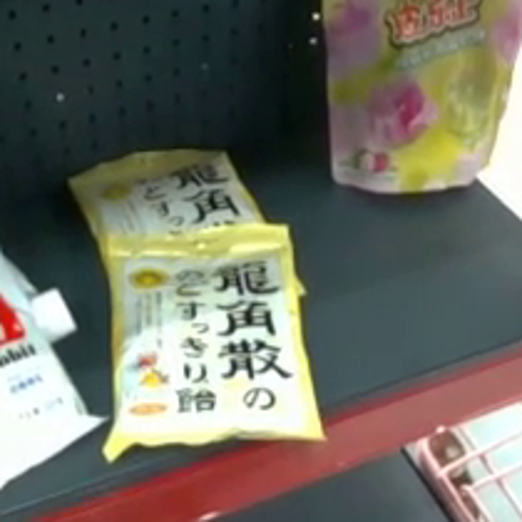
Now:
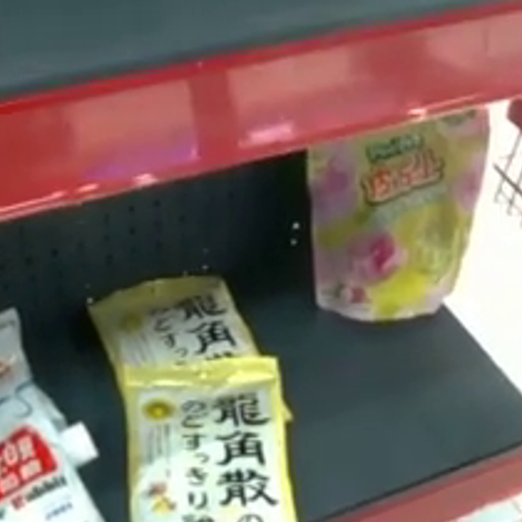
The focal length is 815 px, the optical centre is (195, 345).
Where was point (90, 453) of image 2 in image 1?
[67, 326]
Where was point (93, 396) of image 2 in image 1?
[71, 269]
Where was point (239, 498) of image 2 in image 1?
[246, 370]
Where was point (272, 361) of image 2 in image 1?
[281, 229]
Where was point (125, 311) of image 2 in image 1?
[110, 182]
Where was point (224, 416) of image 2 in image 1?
[227, 284]
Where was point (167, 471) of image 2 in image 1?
[159, 341]
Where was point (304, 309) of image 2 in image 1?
[318, 183]
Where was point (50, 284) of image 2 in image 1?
[26, 154]
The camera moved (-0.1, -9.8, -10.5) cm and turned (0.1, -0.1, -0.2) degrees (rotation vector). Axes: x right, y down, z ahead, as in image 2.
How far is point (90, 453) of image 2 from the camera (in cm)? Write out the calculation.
Same point in image 1: (67, 326)
Lens distortion: small
With the camera's turn undone = (67, 326) rotated by (-0.1, 0.1, 0.2) degrees = (69, 327)
Shift in y = 327 − 453 = -126 px
Pixels from centre = 327 − 345 = -18 px
Depth = (focal length × move down − pixels from centre × move ahead) / shift = (815 × (-9.8) − (-18) × (-10.5)) / (-126) = (-7987 − 189) / (-126) = -8176 / (-126) = 64.9 cm
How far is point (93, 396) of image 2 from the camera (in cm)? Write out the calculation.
Same point in image 1: (71, 269)
Lens distortion: small
With the camera's turn undone = (71, 269) rotated by (-0.1, 0.1, 0.2) degrees = (73, 270)
Shift in y = 270 − 396 = -126 px
Pixels from centre = 270 − 345 = -75 px
Depth = (focal length × move down − pixels from centre × move ahead) / shift = (815 × (-9.8) − (-75) × (-10.5)) / (-126) = (-7987 − 787.5) / (-126) = -8774.5 / (-126) = 69.6 cm
